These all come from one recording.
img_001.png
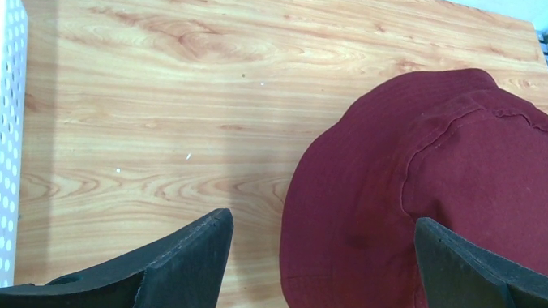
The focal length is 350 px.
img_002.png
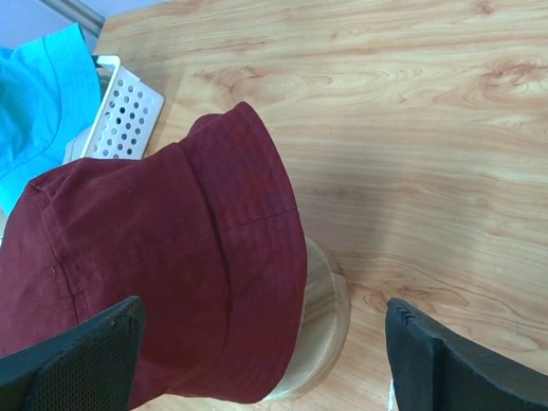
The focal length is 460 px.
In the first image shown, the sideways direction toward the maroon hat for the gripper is right.
